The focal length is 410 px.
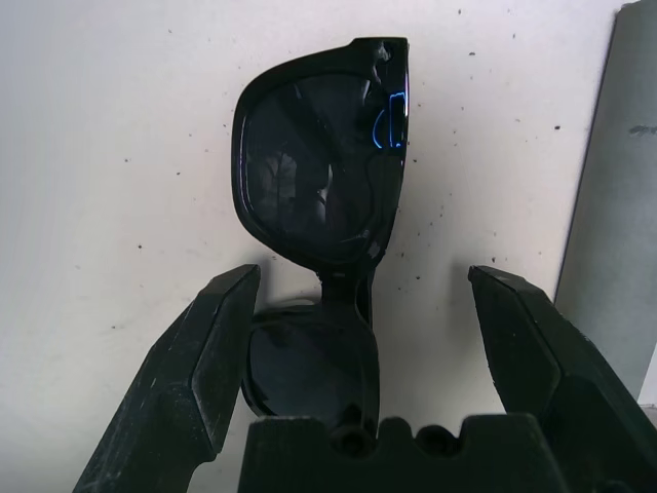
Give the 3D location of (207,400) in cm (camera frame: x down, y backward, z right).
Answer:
(3.1, -8.2, -2.3)

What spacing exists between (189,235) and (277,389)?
0.193ft

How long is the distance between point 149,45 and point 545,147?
0.416ft

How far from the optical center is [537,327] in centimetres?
8.8

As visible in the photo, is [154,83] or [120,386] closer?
[154,83]

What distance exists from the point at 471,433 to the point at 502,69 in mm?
109

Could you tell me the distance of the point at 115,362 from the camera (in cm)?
14.9

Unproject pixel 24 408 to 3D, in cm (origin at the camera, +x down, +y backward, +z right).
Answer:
(6.2, -15.3, -11.4)

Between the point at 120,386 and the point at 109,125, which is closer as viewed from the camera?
the point at 109,125

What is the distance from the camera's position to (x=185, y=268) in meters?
0.14

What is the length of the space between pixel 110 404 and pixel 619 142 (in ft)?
0.66

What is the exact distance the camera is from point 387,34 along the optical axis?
0.12 m

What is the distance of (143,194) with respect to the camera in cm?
12.8

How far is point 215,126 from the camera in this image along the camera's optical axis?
0.404ft

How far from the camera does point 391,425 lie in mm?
62

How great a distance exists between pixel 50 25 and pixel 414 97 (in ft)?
0.34

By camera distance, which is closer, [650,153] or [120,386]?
[650,153]

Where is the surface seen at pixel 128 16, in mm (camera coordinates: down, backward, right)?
(-63, -111, -53)

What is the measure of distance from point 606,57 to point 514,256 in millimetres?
69

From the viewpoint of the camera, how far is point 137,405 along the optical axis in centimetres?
7.0

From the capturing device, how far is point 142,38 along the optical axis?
11.3 cm
